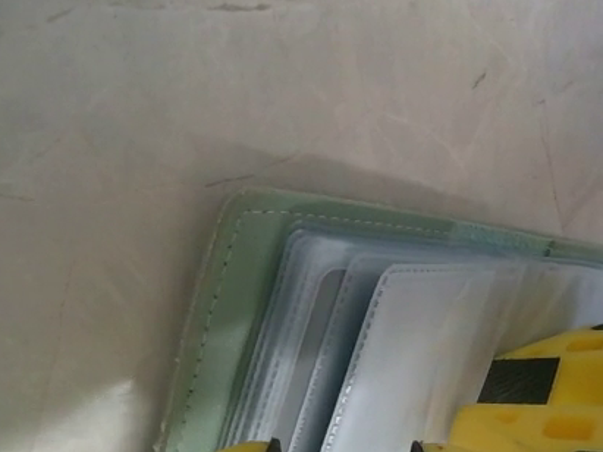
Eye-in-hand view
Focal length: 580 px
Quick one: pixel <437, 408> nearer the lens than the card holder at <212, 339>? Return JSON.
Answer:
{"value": false}
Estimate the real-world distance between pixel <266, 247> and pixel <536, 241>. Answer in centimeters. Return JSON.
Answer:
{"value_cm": 8.5}
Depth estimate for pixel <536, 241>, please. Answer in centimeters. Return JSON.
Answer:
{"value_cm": 15.2}
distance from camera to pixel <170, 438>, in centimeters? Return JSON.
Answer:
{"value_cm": 10.6}
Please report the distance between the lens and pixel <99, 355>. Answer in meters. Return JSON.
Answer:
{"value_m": 0.097}
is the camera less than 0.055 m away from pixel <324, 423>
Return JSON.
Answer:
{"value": false}
